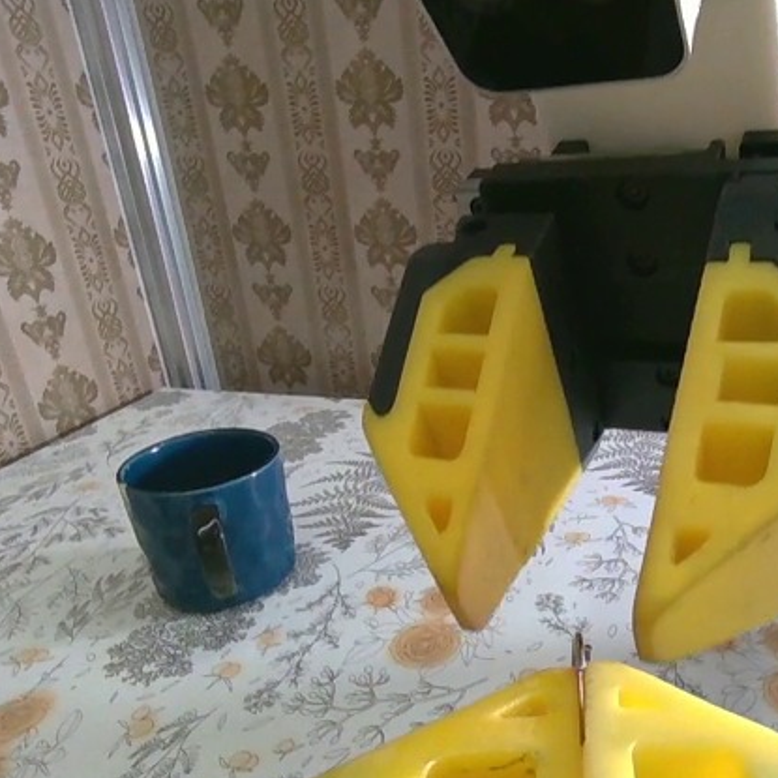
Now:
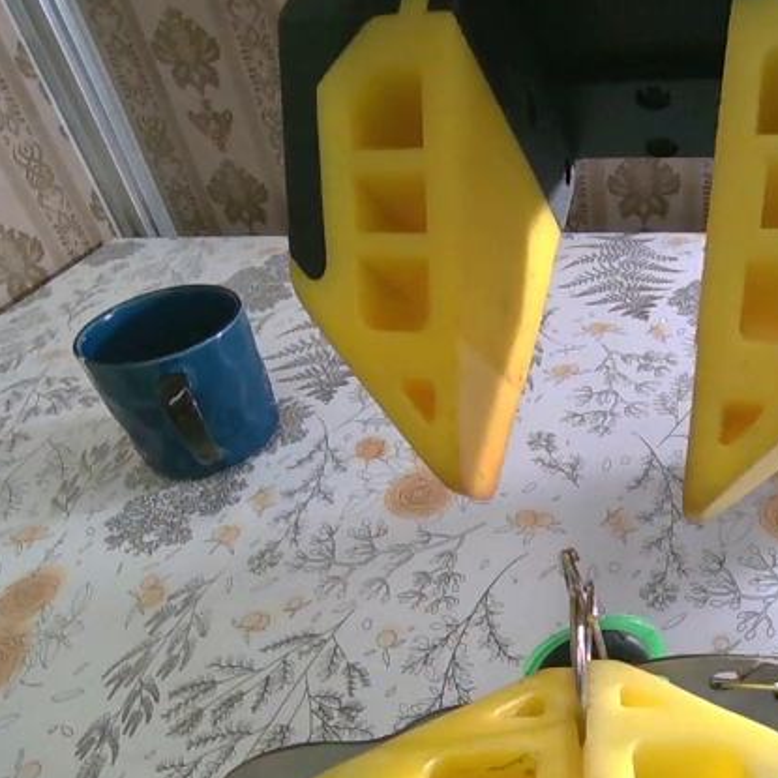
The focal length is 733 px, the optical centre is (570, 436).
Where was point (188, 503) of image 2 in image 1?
[193, 636]
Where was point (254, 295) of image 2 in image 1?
[286, 447]
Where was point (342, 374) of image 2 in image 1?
[361, 524]
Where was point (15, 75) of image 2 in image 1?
[110, 244]
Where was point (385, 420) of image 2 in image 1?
[397, 571]
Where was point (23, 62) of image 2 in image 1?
[120, 234]
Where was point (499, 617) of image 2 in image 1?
hidden
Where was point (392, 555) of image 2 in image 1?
[391, 704]
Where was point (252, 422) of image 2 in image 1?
[269, 562]
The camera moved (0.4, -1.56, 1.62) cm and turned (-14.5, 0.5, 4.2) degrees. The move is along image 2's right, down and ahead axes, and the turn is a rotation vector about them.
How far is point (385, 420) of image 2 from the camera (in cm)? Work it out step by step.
Same point in image 1: (397, 571)
Lens distortion: small
Without the rotation = (397, 571) rotated by (14.5, -0.5, -4.2) degrees = (397, 397)
Disparity in y = 397 − 420 = -23 px
Pixels from centre = 397 − 436 = -39 px
Depth = (focal length × move down − pixels from centre × move ahead) ÷ disparity = (733 × (-1.56) − (-39) × 1.62) ÷ (-23) = (-1143.48 − (-63.18)) ÷ (-23) = -1080.3 ÷ (-23) = 47.0 cm
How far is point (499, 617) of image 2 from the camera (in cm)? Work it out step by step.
Same point in image 1: hidden, so can't triangulate
Depth by eye ≈ 33.7 cm
